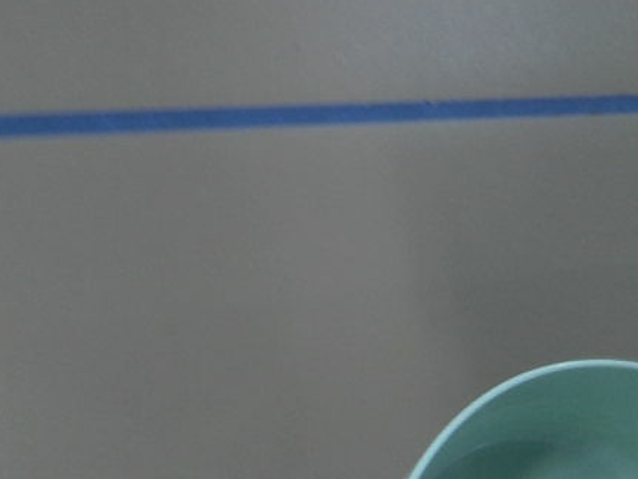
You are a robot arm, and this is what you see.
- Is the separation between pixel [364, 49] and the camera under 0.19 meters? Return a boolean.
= False
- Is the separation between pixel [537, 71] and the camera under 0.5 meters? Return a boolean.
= True
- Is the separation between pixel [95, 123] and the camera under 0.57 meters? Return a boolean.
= True
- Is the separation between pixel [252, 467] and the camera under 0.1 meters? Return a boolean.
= False
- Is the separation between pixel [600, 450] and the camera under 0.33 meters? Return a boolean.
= True
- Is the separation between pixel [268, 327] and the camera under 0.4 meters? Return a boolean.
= True
